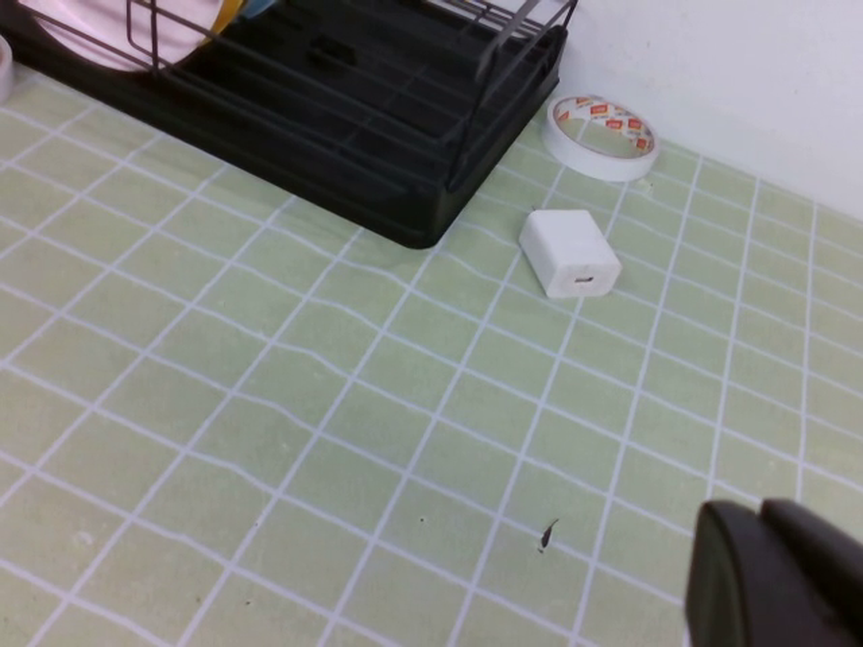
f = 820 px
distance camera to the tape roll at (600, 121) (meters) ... 0.668
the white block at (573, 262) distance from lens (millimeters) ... 495
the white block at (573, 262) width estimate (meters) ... 0.049
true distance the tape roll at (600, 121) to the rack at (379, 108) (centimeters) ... 19.1
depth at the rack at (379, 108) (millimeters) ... 591
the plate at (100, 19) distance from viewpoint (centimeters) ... 51.5
